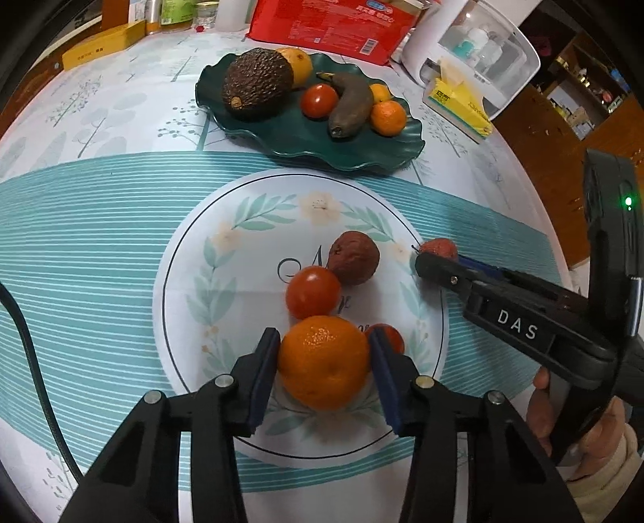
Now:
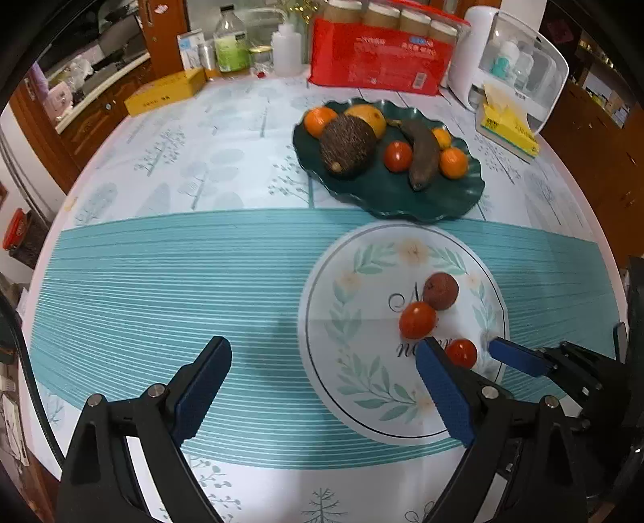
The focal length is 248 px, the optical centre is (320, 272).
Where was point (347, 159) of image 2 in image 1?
[249, 92]
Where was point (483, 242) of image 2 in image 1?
[417, 208]
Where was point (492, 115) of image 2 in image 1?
[444, 88]
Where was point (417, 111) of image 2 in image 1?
[357, 68]
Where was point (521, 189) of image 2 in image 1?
[467, 164]
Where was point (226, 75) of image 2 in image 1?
[166, 28]
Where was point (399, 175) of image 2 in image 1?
[318, 122]
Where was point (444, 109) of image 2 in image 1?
[390, 78]
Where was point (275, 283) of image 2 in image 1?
[136, 239]
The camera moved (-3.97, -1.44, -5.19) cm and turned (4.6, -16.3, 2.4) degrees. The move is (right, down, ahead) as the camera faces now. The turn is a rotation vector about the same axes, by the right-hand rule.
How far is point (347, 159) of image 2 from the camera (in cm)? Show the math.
In image 1: (249, 92)
Lens distortion: too large to triangulate
Depth by eye ≈ 22.0 cm
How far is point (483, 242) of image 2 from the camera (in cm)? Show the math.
In image 1: (417, 208)
Lens distortion: too large to triangulate
Depth by eye ≈ 23.3 cm
